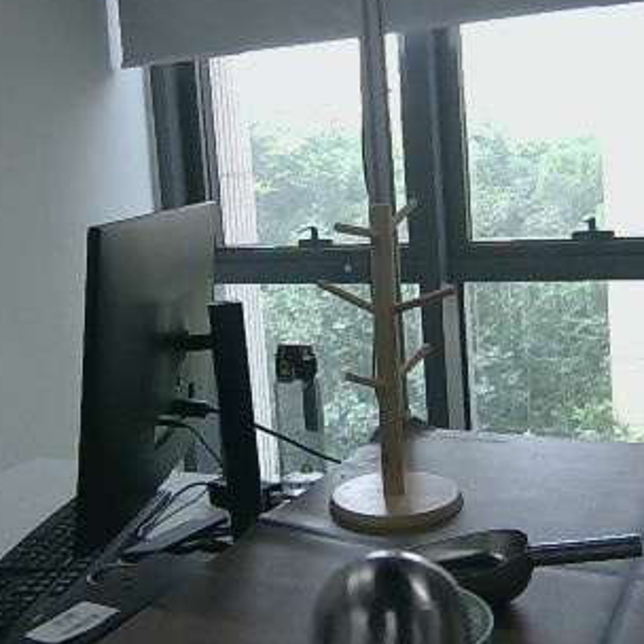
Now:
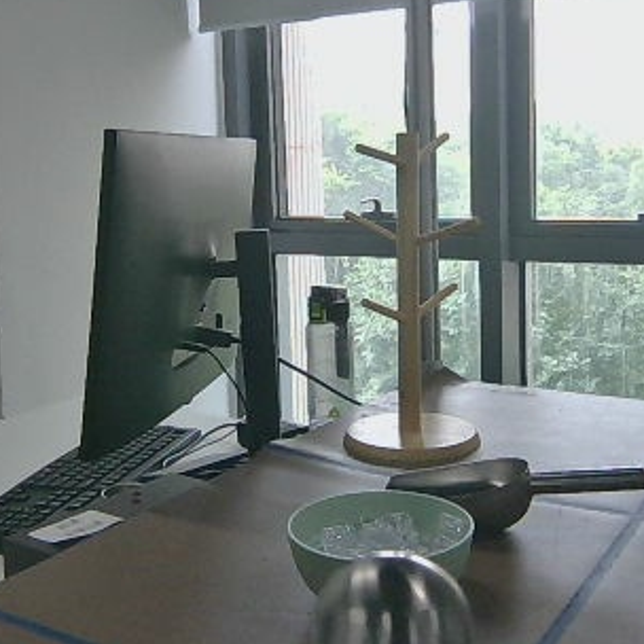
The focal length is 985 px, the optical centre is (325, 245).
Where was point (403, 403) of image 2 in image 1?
[386, 465]
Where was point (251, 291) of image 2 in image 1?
[226, 362]
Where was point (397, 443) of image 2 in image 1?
[383, 509]
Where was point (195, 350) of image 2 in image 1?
[174, 425]
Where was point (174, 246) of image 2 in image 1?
[152, 327]
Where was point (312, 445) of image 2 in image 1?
[298, 516]
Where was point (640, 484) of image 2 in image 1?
[637, 551]
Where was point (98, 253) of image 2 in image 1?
[85, 348]
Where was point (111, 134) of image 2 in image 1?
[95, 233]
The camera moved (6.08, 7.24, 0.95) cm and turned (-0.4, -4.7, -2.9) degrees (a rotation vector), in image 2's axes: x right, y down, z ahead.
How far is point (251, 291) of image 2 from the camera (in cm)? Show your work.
Match in image 1: (226, 362)
Lens distortion: small
Without the rotation = (226, 362) rotated by (0.4, 4.7, 2.9) degrees = (302, 351)
Parallax in y = 351 − 291 = 60 px
Pixels from centre = 351 − 245 = 106 px
Depth = (focal length × move down − pixels from centre × move ahead) ÷ parallax = (985 × 7.24 − 106 × 0.95) ÷ 60 = (7131.4 − 100.7) ÷ 60 = 7030.7 ÷ 60 = 117.2 cm
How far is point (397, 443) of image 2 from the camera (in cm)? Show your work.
Match in image 1: (383, 509)
Lens distortion: small
Without the rotation = (383, 509) rotated by (0.4, 4.7, 2.9) degrees = (451, 508)
Parallax in y = 508 − 443 = 65 px
Pixels from centre = 508 − 245 = 263 px
Depth = (focal length × move down − pixels from centre × move ahead) ÷ parallax = (985 × 7.24 − 263 × 0.95) ÷ 65 = (7131.4 − 249.85) ÷ 65 = 6881.55 ÷ 65 = 105.9 cm
